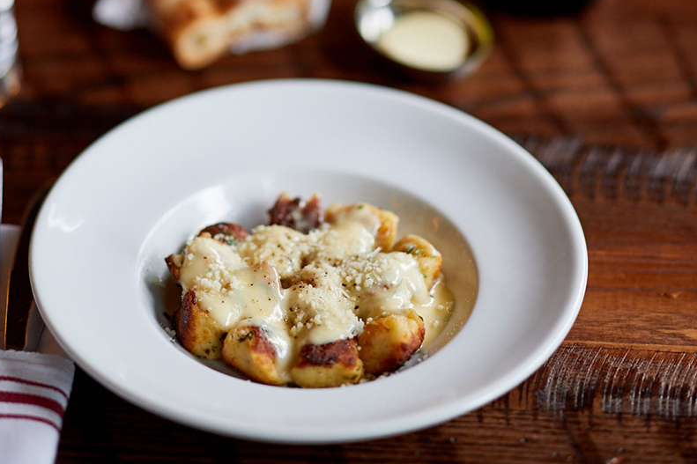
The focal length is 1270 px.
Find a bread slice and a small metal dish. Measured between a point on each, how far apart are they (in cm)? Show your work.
Bread slice: pixel (221, 11), depth: about 77.3 cm
Small metal dish: pixel (416, 1), depth: about 80.0 cm
Gap across the image: about 12.2 cm
Depth gap = 80.0 - 77.3 = 2.7 cm
Straight-line distance = sqrt(gap across the image^2 + depth gap^2) = sqrt(12.2^2 + 2.7^2) = 12.5 cm
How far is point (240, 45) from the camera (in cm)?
79.3
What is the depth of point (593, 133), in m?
0.709
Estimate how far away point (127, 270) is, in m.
0.557
